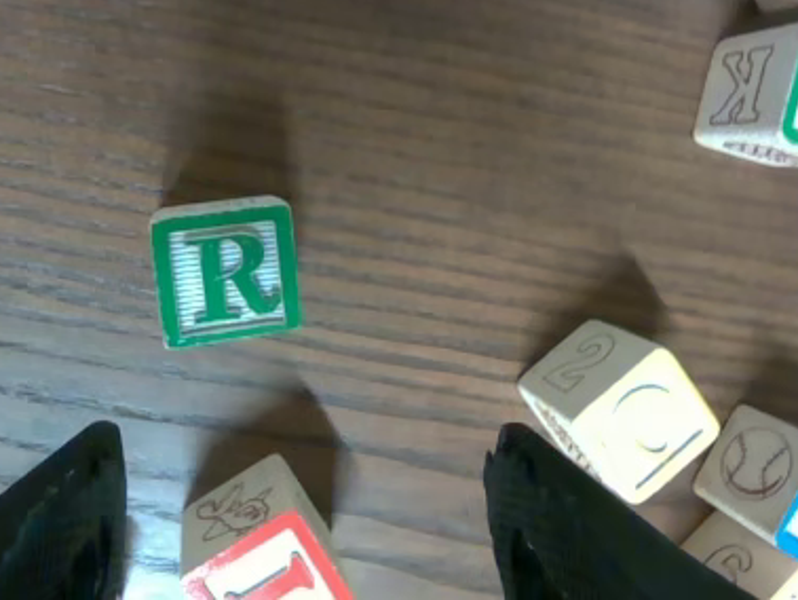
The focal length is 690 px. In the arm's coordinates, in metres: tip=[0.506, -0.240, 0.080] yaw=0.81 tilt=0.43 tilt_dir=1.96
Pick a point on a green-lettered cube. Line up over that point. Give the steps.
Green-lettered cube: pixel (224, 248)
Where the gripper would land: (237, 330)
Offset right in the image ≈ -0.005 m
Offset up in the image ≈ 0.024 m
Image right, in the arm's axes = (cos(yaw), sin(yaw)) = (cos(0.81), sin(0.81)) = (0.689, 0.724)
Image up, in the arm's axes = (-sin(yaw), cos(yaw)) = (-0.724, 0.689)
Move = offset right × image right + offset up × image up = -0.005 × (0.689, 0.724) + 0.024 × (-0.724, 0.689) = (-0.021, 0.013) m
New position = tip + move = (0.506, -0.240) + (-0.021, 0.013) = (0.485, -0.227) m
Distance to move = √((-0.021)² + 0.013²) = 0.025 m
Lined up already (within 0.02 m)? 0.025 ≥ 0.02, so no
